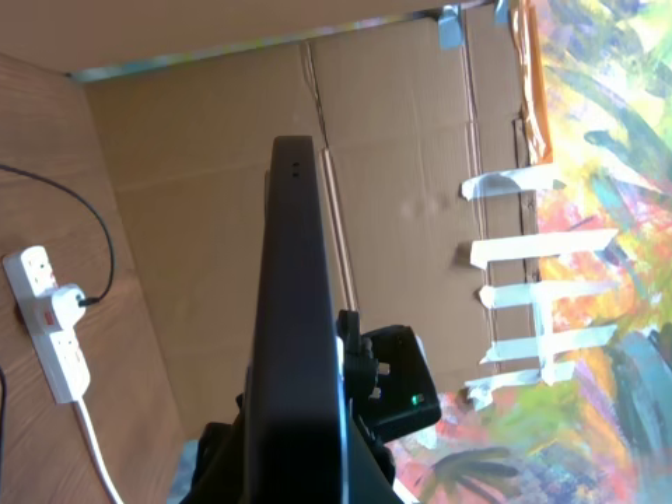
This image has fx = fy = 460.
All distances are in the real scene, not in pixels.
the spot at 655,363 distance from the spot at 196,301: 108 cm
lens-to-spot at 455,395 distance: 109 cm
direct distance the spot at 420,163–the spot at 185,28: 51 cm
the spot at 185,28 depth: 69 cm
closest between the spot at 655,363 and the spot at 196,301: The spot at 196,301
